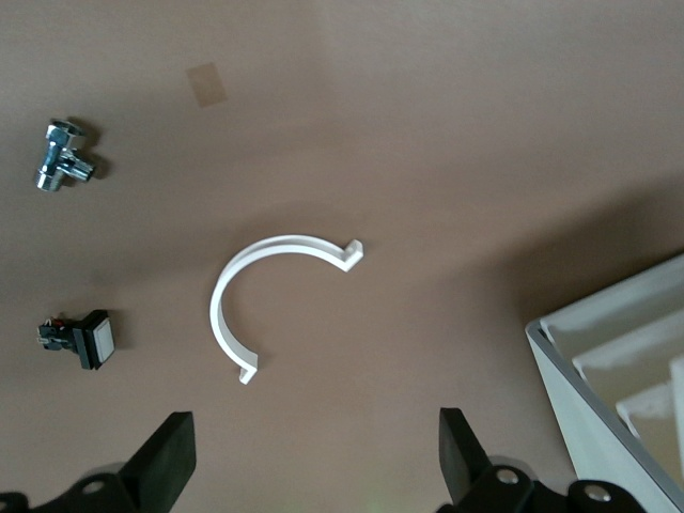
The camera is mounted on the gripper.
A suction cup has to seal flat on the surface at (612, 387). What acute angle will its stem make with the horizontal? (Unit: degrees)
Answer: 7
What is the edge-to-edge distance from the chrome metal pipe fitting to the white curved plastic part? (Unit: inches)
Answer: 5.2
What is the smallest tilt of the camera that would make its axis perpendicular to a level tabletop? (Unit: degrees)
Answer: 27
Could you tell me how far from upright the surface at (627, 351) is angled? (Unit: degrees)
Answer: 51
